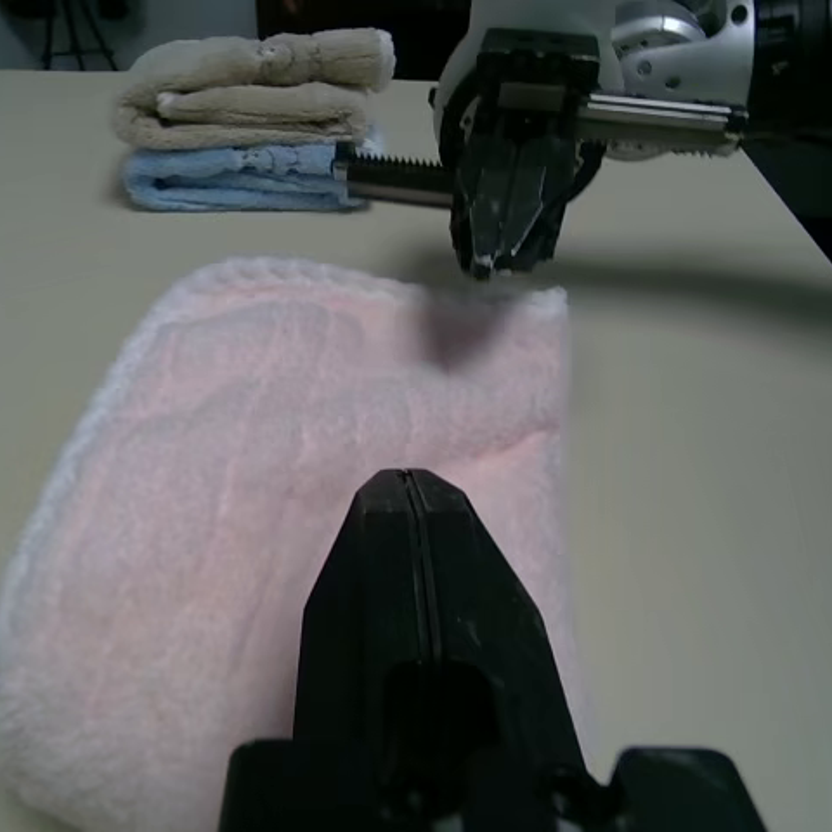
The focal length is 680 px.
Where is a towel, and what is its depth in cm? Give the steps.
Location: (286, 87)
Opposite edges: (120, 100), (386, 82)
Apparent span = √((386 - 120)² + (100 - 82)²) = 267 px
Real span ≈ 16.8 cm
Depth = focal length × real span / apparent span = 680 × 16.8 / 267 = 42.8 cm
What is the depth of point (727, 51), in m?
0.261
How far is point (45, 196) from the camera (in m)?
0.475
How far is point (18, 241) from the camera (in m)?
0.418
